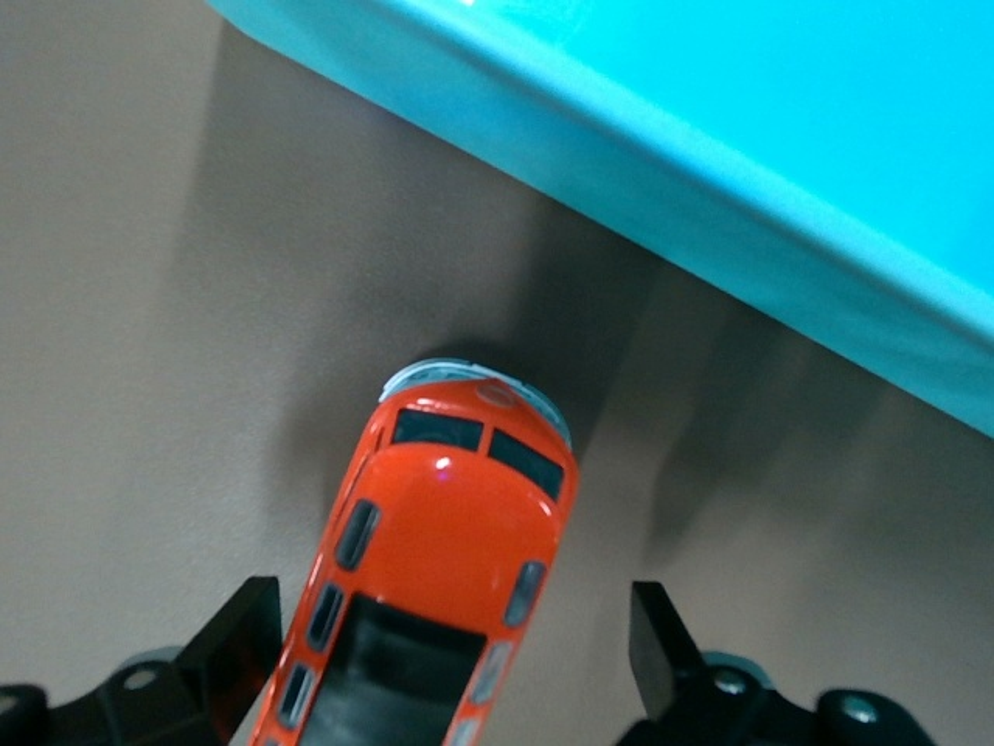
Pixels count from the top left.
Give a pixel on the bus, and its distance along the optical axis in cm. (451, 530), 11.7 centimetres
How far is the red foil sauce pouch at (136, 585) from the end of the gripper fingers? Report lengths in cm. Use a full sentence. I can't answer that: there isn't a red foil sauce pouch in the photo.
